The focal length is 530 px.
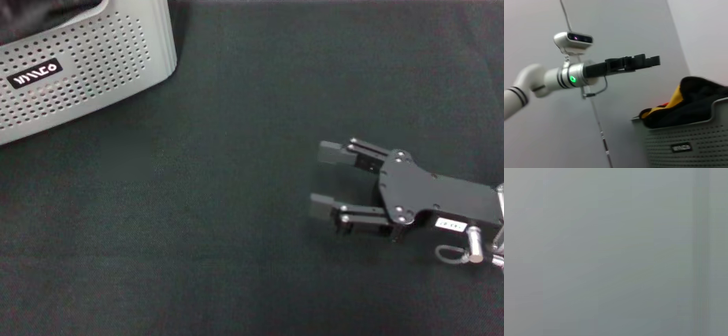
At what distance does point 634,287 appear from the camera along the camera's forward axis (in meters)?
0.592

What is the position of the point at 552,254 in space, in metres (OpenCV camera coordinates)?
(-0.060, 0.003, 0.504)

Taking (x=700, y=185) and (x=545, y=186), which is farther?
(x=700, y=185)

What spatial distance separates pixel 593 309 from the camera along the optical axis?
551 millimetres

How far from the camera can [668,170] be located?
61.0 centimetres

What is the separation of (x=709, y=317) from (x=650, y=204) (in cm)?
19.9

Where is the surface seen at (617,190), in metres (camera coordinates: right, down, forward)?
(0.002, -0.065, 0.555)

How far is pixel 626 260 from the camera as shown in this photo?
0.578 meters

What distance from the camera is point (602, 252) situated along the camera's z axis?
550 mm

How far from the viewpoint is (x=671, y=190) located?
2.029ft

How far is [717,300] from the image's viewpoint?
2.340 ft

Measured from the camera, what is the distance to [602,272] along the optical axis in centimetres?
55.4

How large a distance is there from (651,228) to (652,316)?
10.5 centimetres

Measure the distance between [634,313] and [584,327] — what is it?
0.076 m

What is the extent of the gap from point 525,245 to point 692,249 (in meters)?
0.253

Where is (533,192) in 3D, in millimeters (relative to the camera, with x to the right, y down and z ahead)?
(-73, -53, 478)

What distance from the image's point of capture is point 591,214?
1.748 feet

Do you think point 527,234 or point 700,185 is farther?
point 700,185

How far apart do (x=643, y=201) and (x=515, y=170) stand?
17.2 cm

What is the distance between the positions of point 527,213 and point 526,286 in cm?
6.6
